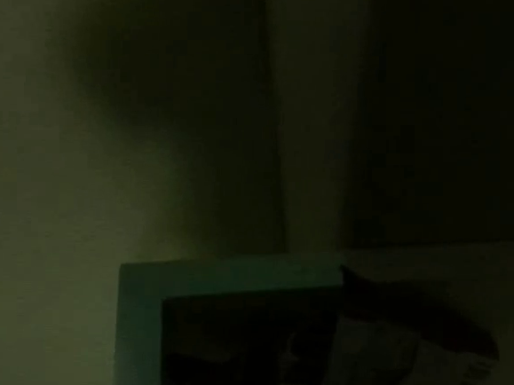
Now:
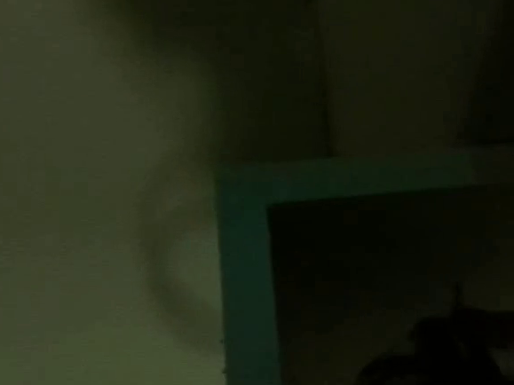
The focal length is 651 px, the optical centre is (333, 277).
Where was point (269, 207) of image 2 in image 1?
[164, 300]
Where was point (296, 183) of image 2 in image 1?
[189, 278]
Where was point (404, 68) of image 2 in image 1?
[274, 188]
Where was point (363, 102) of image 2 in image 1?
[243, 213]
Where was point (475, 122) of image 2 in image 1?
[347, 229]
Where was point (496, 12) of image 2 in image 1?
[343, 149]
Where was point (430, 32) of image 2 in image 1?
[290, 162]
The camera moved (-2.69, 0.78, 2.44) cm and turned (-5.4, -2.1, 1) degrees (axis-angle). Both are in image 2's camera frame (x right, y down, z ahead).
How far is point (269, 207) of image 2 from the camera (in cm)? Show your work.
Same point in image 1: (164, 300)
Lens distortion: small
Without the rotation = (164, 300) rotated by (5.4, 2.1, -1) degrees = (189, 241)
Shift in x = 189 - 269 = -80 px
Pixels from centre = 189 - 333 = -144 px
Depth = (focal length * move right - pixels from centre * move ahead) / shift = (651 * (-2.69) - (-144) * 2.44) / (-80) = (-1751.19 - (-351.36)) / (-80) = -1399.83 / (-80) = 17.5 cm
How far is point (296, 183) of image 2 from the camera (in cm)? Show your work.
Same point in image 1: (189, 278)
Lens distortion: small
Without the rotation = (189, 278) rotated by (5.4, 2.1, -1) degrees = (213, 219)
Shift in x = 213 - 296 = -83 px
Pixels from centre = 213 - 333 = -120 px
Depth = (focal length * move right - pixels from centre * move ahead) / shift = (651 * (-2.69) - (-120) * 2.44) / (-83) = (-1751.19 - (-292.8)) / (-83) = -1458.39 / (-83) = 17.6 cm
